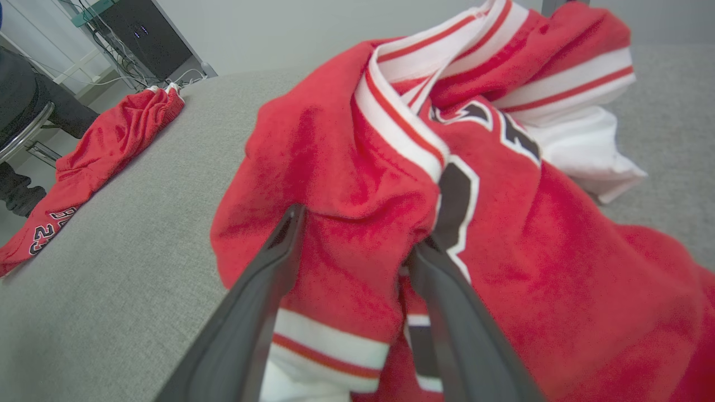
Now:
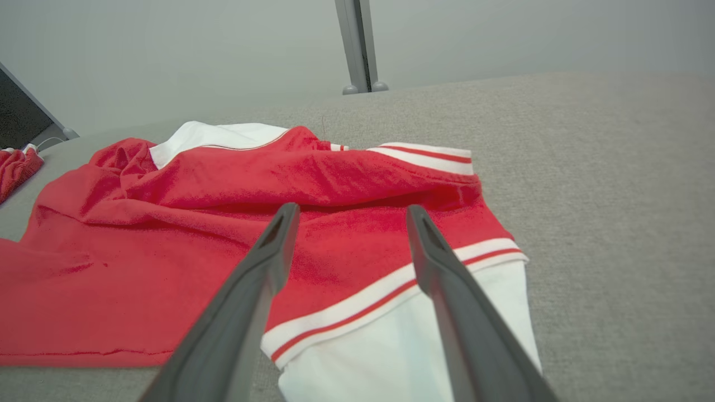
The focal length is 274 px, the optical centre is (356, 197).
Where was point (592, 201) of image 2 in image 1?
out of view
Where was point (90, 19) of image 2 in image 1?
out of view
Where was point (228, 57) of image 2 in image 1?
out of view
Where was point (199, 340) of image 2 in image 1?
on the gripper
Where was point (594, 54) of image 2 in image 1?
out of view
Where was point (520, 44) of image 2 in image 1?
out of view
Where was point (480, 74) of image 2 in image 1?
out of view
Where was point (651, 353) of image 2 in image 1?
out of view
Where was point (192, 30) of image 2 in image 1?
out of view
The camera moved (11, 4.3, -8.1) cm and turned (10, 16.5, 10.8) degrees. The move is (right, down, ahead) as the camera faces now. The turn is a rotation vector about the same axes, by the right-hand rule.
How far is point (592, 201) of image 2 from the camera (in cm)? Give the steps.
Match in image 1: out of view, so can't triangulate
Estimated depth ≈ 18.1 cm
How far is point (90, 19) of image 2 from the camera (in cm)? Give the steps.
Match in image 1: out of view, so can't triangulate
Estimated depth ≈ 59.2 cm
